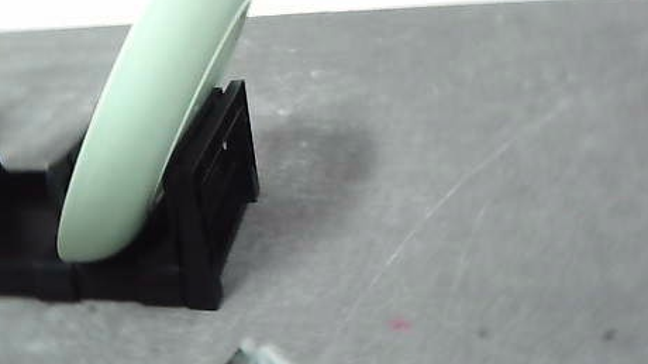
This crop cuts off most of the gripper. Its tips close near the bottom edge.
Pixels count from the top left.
Query: How big a vertical shift, in the tool frame, aims the gripper at the pale green plate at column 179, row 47?
Result: Up by 0.053m.
Query: How far does the pale green plate sit to either side of the jaws?
Result: Left by 0.029m.
Query: Ignoring left-right and up-down, how far ahead of the fingers along the tool axis is the pale green plate?
Result: Approximately 0.136m.
